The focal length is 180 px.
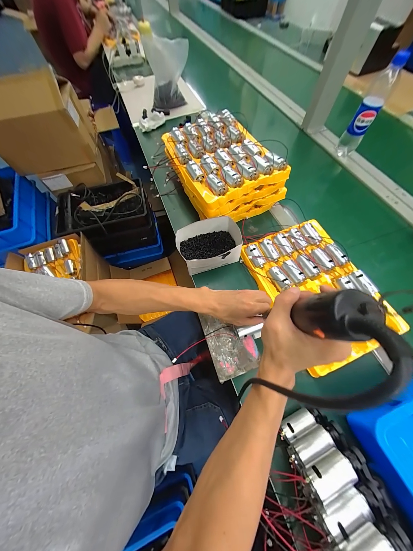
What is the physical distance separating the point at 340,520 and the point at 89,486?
0.299 metres

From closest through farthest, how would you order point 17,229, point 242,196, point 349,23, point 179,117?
point 242,196 → point 349,23 → point 17,229 → point 179,117

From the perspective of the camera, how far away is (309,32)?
113.9cm

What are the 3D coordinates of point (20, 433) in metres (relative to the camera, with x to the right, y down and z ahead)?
(-0.144, 0.122, 0.138)

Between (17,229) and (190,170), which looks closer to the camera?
(190,170)

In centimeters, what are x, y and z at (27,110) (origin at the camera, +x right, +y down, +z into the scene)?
(-65.3, -60.1, 64.6)

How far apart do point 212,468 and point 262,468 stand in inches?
2.99

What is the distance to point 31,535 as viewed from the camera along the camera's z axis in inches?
4.77

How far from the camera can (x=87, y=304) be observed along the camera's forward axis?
306mm

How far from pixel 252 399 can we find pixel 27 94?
111.8cm

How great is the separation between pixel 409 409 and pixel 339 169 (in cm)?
75.3

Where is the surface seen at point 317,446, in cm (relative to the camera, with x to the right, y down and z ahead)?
(17.0, 26.2, 27.3)

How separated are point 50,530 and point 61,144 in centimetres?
107.2

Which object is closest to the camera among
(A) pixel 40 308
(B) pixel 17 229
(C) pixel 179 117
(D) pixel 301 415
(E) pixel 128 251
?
(A) pixel 40 308

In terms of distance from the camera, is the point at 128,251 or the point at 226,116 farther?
the point at 128,251

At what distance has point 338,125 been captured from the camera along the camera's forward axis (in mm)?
1099

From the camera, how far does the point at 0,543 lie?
0.109 meters

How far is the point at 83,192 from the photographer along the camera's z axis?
2.890ft

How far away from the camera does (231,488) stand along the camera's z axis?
17.9 centimetres

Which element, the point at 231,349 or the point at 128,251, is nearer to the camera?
the point at 231,349

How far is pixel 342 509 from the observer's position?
225 mm

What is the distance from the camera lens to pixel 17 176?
2.550 feet

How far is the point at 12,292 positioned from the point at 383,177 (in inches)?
38.57
